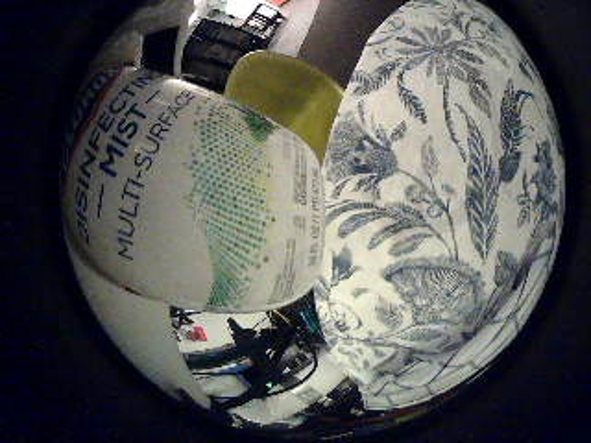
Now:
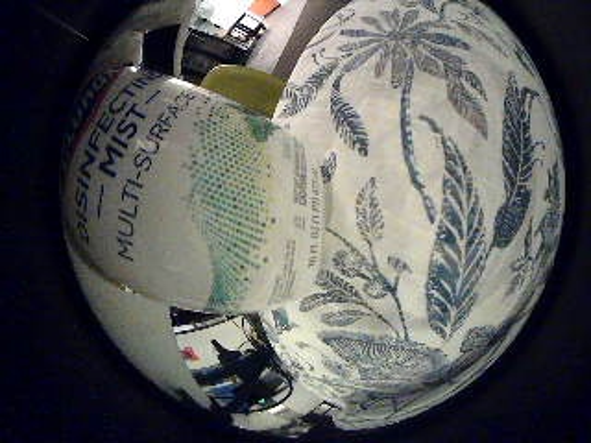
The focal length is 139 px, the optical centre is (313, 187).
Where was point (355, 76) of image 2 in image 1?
[413, 73]
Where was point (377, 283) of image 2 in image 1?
[436, 205]
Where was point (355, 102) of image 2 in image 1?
[415, 90]
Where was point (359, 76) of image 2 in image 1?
[416, 74]
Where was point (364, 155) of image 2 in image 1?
[424, 123]
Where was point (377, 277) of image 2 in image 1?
[436, 201]
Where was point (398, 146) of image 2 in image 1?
[442, 119]
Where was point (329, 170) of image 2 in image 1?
[401, 131]
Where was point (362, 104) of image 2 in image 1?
[420, 92]
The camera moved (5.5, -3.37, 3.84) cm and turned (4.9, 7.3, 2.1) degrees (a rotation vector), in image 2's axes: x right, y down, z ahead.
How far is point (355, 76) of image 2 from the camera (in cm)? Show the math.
In image 1: (413, 73)
Lens distortion: too large to triangulate
Estimated depth: about 7.6 cm
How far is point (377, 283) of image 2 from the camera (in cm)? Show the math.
In image 1: (436, 205)
Lens distortion: too large to triangulate
Estimated depth: about 6.3 cm
